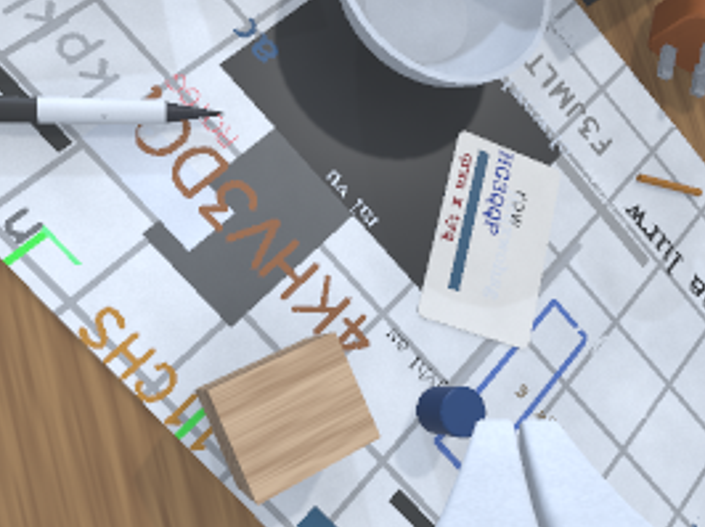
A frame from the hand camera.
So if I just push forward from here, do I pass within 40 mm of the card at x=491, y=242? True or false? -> False.
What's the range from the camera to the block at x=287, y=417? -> 221 mm.
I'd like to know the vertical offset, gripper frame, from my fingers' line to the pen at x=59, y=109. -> 17 mm up.
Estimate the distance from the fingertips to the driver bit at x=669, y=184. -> 272 mm.
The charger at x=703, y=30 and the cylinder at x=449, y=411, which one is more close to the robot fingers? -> The cylinder.
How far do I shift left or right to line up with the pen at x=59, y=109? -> 139 mm to the left.
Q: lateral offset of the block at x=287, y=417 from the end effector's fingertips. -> 55 mm to the left.
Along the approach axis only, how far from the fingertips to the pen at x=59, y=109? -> 152 mm.
